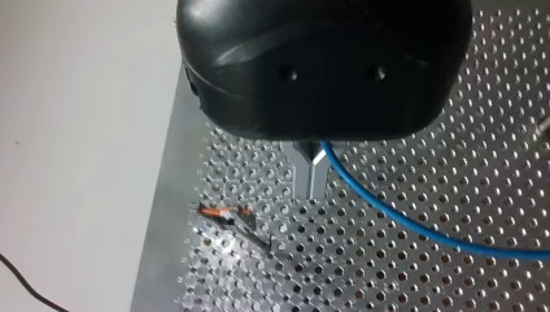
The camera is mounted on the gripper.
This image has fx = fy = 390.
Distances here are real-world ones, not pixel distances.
Measured point to point, point <88, 293> and point <455, 113> are 0.440 metres apart.
Of point <99, 98> and point <275, 143>, nearest the camera position is point <275, 143>.
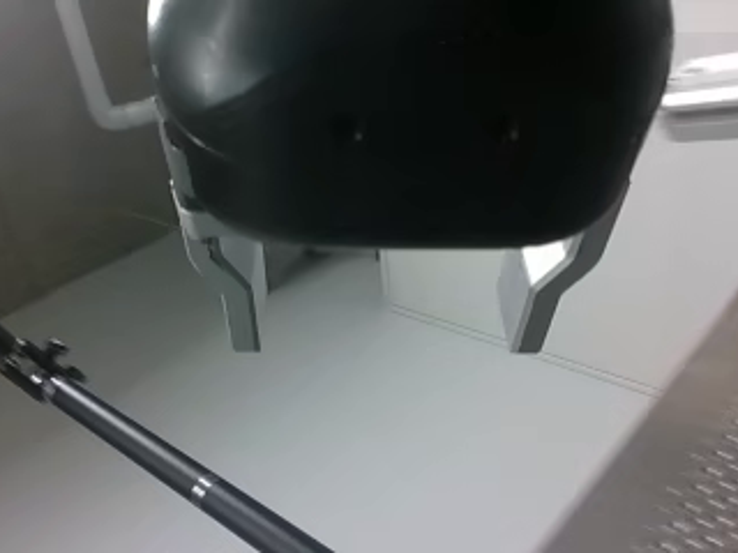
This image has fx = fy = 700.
Measured point to point, point <473, 337> and point <68, 376> are 1.283 metres apart.
Of point <70, 250> and point <68, 376>, nearest the camera position is point <68, 376>.
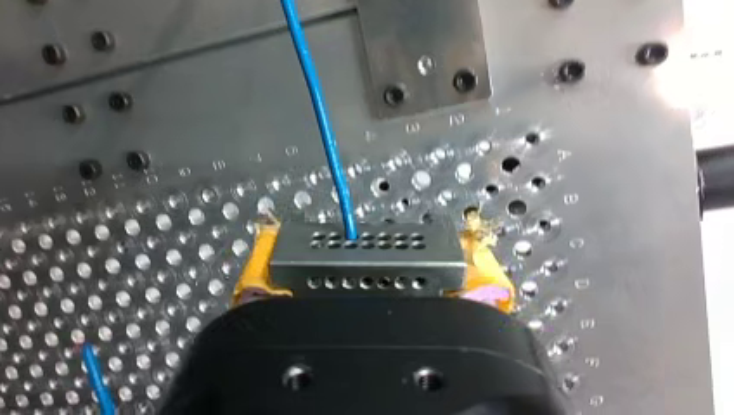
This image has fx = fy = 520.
Measured point to point, point <199, 317> and point <707, 71> are 0.277 metres apart.
Of point <199, 317> and point <497, 151>, nearest the camera position is point <497, 151>.
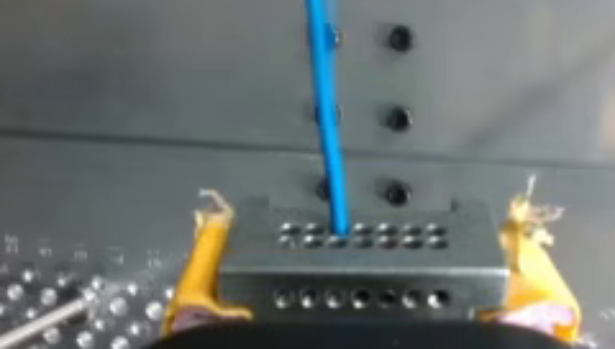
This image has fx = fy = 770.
Measured point to point, point <493, 42> and point <170, 137> are 0.145 metres apart.
Of point <8, 80> and point <506, 111>, nearest the camera position is point <506, 111>.
